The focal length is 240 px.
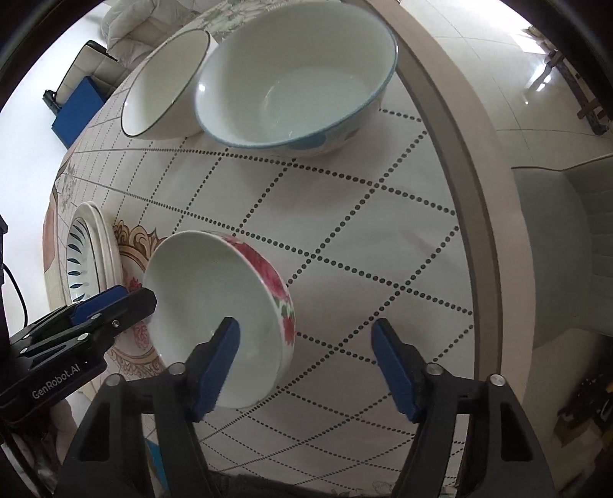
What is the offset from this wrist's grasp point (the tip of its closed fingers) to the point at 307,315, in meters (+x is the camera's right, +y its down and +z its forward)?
(0.001, 0.001, 0.032)

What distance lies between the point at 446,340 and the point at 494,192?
10.4 centimetres

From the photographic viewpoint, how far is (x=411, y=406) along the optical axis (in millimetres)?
63

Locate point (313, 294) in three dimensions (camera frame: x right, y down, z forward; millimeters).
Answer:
(6, 23, 159)

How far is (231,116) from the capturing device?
0.123 meters

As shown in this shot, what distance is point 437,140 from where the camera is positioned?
12.3 centimetres

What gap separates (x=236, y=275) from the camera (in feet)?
0.511

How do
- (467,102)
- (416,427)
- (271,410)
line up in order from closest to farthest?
(467,102) < (416,427) < (271,410)

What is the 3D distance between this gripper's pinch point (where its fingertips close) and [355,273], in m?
0.047

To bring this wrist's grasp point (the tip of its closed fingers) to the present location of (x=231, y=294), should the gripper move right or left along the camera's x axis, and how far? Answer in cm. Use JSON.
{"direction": "left", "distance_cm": 5.2}

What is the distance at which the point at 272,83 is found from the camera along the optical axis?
152mm

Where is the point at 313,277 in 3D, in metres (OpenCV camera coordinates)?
(0.006, 0.011, 0.158)

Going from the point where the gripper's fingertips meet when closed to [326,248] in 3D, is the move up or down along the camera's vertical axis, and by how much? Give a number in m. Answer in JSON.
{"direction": "up", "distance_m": 0.044}

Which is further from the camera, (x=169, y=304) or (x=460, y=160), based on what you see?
(x=169, y=304)

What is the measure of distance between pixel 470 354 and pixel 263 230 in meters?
0.174

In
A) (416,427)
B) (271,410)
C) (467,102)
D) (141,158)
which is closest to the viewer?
(467,102)

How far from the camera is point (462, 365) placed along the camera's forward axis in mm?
128

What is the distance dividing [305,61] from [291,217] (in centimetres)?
13.5

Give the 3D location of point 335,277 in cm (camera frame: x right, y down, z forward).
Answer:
(2.0, 1.1, 15.3)

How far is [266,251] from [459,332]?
5.80 inches

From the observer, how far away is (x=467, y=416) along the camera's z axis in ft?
0.416

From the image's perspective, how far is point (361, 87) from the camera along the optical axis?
134 mm

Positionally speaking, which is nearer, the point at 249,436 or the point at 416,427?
the point at 416,427

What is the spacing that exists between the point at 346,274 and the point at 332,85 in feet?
0.458

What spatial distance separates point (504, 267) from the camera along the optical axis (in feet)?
0.376

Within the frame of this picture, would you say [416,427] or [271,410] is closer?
[416,427]

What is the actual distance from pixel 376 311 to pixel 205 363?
108 millimetres
